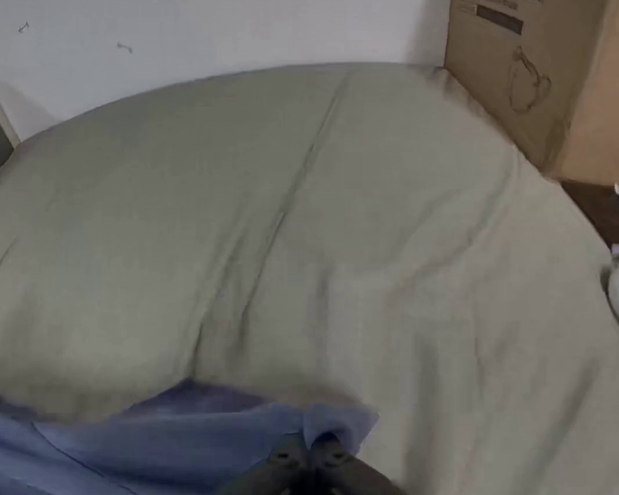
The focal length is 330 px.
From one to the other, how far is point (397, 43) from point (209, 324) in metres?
0.928

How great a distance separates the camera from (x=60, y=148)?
70.2cm

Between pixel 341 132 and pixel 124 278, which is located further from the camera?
pixel 341 132

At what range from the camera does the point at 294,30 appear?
81.4 centimetres

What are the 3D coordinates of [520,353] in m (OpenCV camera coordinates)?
(0.195, 0.090, 0.252)

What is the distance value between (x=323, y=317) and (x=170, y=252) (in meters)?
0.199

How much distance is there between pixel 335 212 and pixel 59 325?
0.356 metres

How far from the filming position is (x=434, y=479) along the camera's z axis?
0.612 feet

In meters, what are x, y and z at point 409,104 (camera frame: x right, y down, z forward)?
(0.199, -0.296, 0.622)

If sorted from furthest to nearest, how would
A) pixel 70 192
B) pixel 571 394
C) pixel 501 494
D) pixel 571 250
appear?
pixel 70 192
pixel 571 250
pixel 571 394
pixel 501 494

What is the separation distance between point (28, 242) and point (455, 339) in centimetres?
63.4

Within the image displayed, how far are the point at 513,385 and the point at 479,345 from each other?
48mm

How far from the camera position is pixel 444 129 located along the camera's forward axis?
54.3 centimetres

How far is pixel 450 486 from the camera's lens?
181 millimetres

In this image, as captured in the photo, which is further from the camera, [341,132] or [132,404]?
[341,132]

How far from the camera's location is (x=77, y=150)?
2.152ft

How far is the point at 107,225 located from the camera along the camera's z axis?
422mm

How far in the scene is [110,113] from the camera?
0.807 m

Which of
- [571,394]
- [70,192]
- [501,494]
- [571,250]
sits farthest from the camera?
[70,192]

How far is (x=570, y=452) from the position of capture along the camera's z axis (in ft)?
0.596

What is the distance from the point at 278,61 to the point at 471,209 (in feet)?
2.458

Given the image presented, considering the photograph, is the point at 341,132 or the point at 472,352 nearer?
the point at 472,352

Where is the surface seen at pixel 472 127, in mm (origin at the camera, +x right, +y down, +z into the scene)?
(303, -236, 556)
